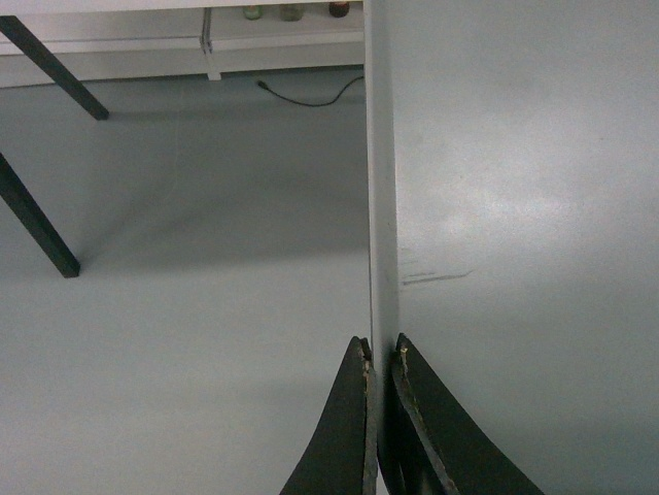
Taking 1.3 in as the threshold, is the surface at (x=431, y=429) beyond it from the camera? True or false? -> True
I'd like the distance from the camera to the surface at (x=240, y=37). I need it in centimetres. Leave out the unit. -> 119.7
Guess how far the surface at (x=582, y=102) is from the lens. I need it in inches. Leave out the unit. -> 4.8
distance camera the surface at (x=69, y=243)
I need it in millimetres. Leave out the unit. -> 1062
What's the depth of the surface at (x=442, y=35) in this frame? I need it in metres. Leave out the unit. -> 0.129
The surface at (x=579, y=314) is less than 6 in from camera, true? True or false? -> True
